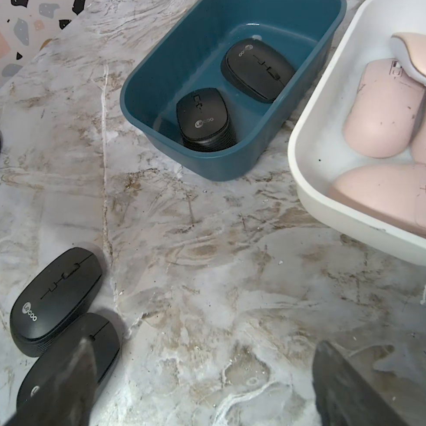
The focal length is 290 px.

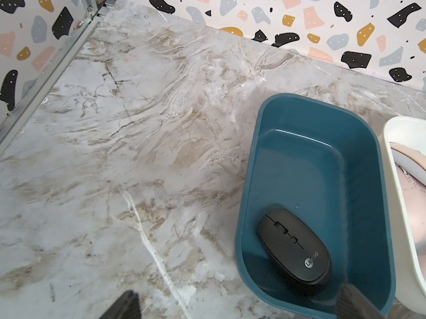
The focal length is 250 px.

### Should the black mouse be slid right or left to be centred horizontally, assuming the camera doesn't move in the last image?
Left

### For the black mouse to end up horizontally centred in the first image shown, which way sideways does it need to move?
Right

